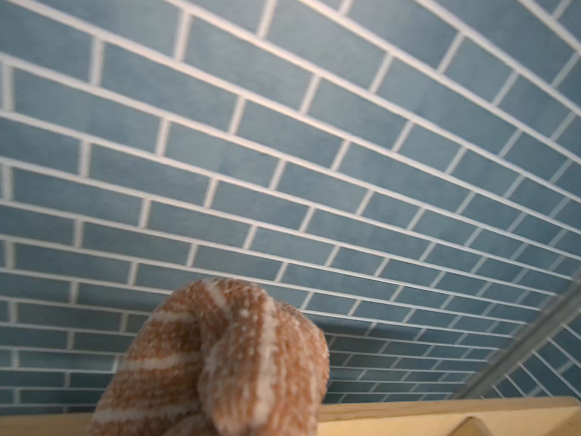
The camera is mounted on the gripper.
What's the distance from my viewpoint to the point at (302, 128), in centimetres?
About 31.3 cm
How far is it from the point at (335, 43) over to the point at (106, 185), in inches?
About 10.1 in
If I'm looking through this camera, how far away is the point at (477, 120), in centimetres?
About 36.9 cm
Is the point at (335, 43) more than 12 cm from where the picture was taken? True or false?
True
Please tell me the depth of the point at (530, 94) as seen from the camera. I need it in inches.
About 14.7 in
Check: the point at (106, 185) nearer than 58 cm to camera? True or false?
True
